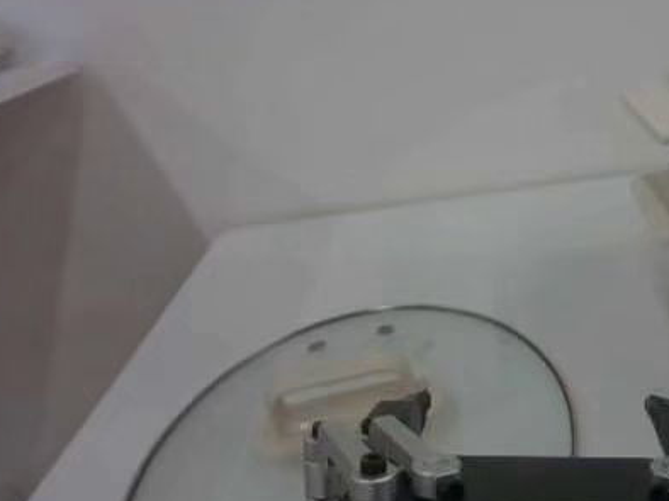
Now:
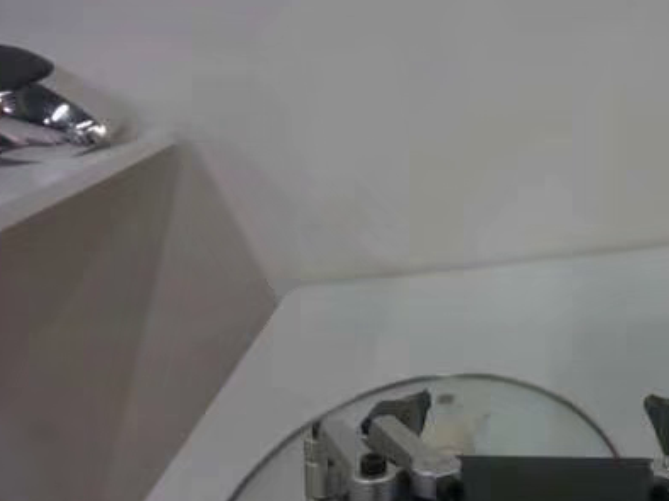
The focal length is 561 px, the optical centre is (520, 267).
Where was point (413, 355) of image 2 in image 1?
[351, 291]
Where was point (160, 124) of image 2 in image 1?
[52, 50]
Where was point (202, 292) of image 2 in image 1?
[121, 239]
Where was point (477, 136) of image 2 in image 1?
[410, 63]
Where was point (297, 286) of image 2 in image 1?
[226, 228]
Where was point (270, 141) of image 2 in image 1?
[183, 70]
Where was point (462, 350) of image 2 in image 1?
[401, 284]
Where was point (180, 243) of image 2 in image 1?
[90, 185]
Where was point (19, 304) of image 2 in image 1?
out of view
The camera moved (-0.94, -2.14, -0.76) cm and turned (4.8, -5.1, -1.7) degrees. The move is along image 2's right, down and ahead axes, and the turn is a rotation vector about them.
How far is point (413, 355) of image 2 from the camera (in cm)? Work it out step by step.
Match in image 1: (351, 291)
Lens distortion: small
With the camera's turn undone = (351, 291) rotated by (-4.8, 5.1, 1.7) degrees = (402, 333)
Shift in y = 333 - 355 = -22 px
Pixels from centre = 333 - 267 = 66 px
Depth = (focal length * move down - pixels from centre * move ahead) / shift = (561 * (-2.14) - 66 * (-0.76)) / (-22) = (-1200.54 - (-50.16)) / (-22) = -1150.38 / (-22) = 52.3 cm
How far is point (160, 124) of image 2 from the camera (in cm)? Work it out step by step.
Match in image 1: (52, 50)
Lens distortion: too large to triangulate
Depth ≈ 60.2 cm
